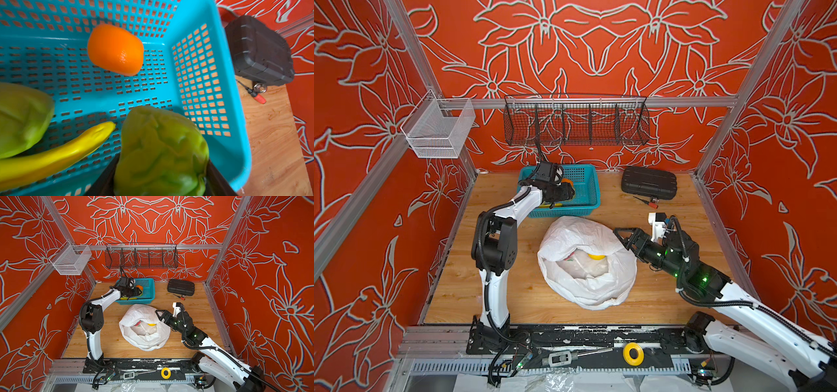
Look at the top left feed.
Depth reading at the surface at (238, 66) in cm? -> Approx. 28.1 cm.
Is the bumpy green fruit @ (161, 151) farther from the camera than the banana @ (53, 154), or is it the other way around? -> The banana.
What's the distance to the surface at (263, 14) from the camera position in cm? -> Approx. 37.3 cm.
Find out if the surface at (31, 19) is farther than 6 cm from the camera
Write 1 for yes and 0 for no. -> 1
Quick one: the surface at (169, 173) nearer the lens than the surface at (219, 154)? Write 1 for yes and 0 for no. -> 1
How far from the camera would you say the surface at (147, 16) is in cm? -> Approx. 17.8 cm.
